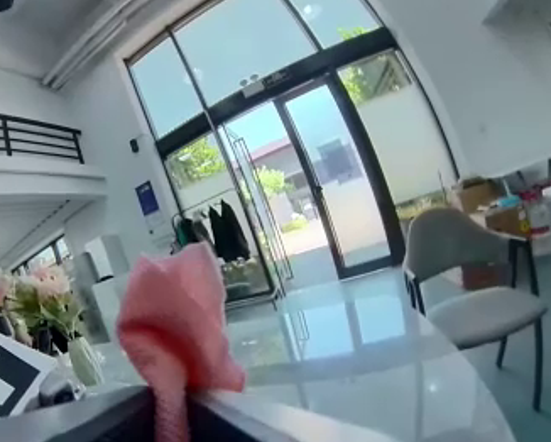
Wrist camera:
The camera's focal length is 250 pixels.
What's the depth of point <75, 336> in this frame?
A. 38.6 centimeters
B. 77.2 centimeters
A
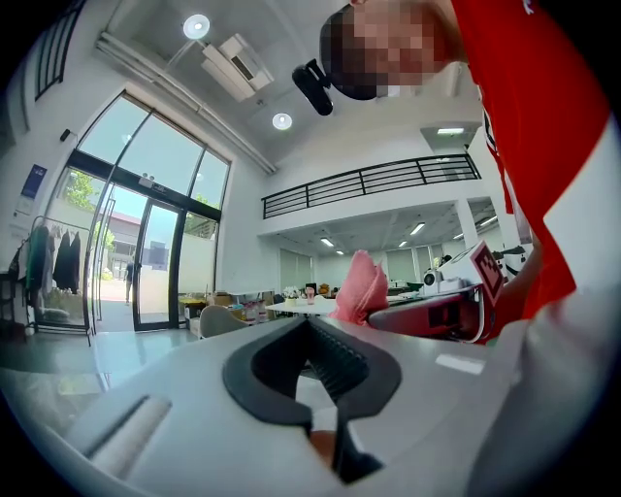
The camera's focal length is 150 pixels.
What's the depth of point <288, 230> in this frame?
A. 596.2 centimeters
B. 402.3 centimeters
B
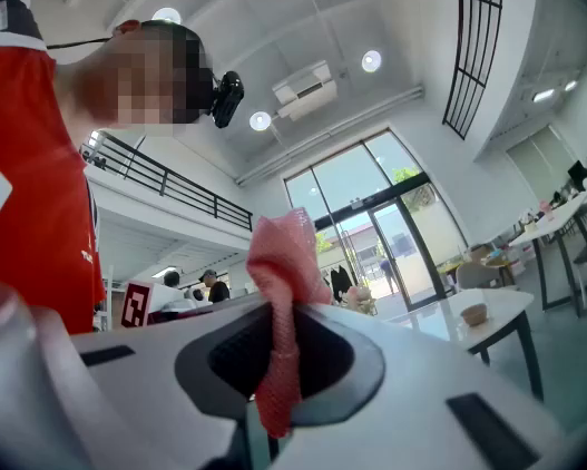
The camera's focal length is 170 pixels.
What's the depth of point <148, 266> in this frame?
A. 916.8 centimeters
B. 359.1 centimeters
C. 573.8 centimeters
B
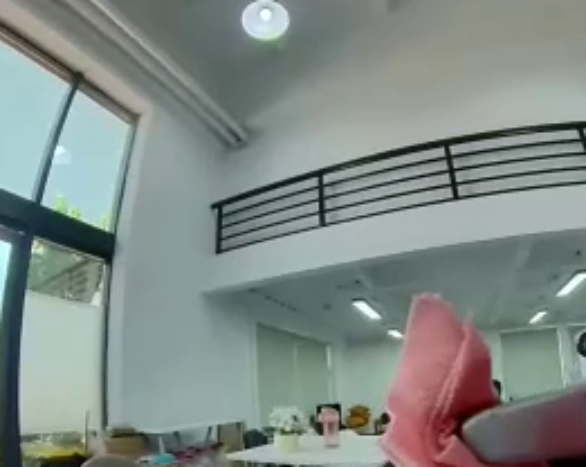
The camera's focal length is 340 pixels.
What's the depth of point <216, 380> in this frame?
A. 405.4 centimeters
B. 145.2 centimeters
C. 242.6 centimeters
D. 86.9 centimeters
A
